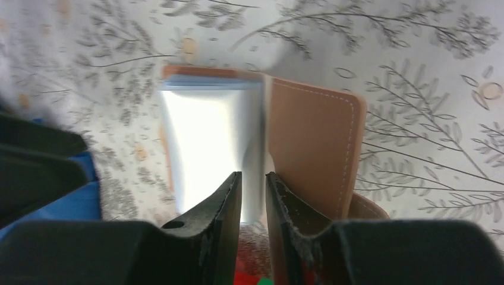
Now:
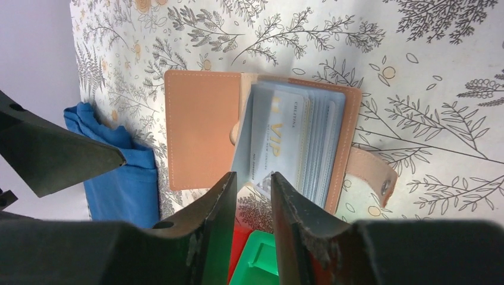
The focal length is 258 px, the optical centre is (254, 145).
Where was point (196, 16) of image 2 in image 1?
out of view
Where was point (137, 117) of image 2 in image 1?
[65, 108]
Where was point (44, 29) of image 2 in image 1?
out of view
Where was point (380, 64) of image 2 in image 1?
[479, 78]
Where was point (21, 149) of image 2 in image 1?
out of view
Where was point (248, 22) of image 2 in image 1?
out of view
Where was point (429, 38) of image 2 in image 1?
out of view
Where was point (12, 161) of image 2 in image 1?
moved
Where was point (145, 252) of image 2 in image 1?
on the gripper
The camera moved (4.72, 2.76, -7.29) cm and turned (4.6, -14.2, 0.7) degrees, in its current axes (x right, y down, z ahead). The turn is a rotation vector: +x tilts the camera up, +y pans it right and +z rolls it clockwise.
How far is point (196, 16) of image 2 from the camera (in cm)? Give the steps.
In image 1: out of view, so can't triangulate
Depth ≈ 25.4 cm
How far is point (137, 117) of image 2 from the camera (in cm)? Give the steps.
In image 1: (65, 108)
Lens distortion: small
Corrected for the turn = (65, 108) rotated by (-4.6, 14.2, -0.7) degrees = (150, 134)
Parallax in y = 134 − 117 = 17 px
Pixels from centre = 134 − 145 = -11 px
Depth = (focal length × move down − pixels from centre × move ahead) / parallax = (258 × 2.76 − (-11) × (-7.29)) / 17 = (712.08 − 80.19) / 17 = 631.89 / 17 = 37.2 cm
